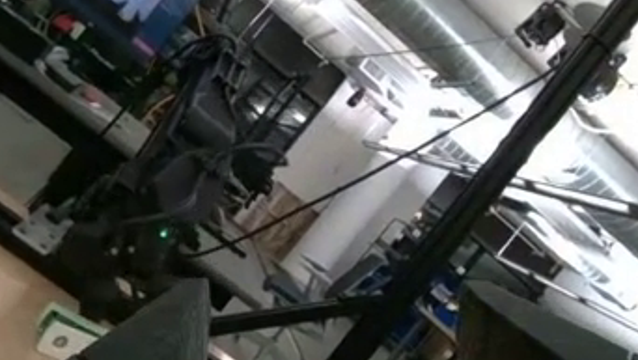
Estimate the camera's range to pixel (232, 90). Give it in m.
0.75
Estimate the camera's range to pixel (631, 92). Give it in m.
4.10
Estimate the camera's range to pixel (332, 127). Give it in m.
4.84
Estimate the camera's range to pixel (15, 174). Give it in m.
3.26
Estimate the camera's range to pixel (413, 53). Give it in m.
4.83
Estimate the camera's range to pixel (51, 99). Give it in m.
1.00
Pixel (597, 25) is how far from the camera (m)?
0.83
